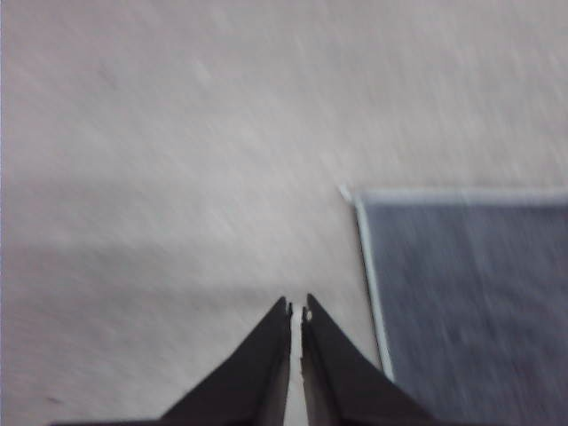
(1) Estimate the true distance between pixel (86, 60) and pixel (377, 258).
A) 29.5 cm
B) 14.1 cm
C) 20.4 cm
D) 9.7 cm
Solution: A) 29.5 cm
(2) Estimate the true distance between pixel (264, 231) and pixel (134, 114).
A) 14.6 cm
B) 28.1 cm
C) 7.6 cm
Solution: A) 14.6 cm
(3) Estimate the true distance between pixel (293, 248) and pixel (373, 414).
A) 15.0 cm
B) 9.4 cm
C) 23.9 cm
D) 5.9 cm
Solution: C) 23.9 cm
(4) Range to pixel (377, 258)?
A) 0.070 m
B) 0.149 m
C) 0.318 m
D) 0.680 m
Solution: C) 0.318 m
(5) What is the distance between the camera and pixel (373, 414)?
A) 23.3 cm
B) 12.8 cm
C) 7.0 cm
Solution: C) 7.0 cm
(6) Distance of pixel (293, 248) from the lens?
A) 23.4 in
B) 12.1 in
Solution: B) 12.1 in
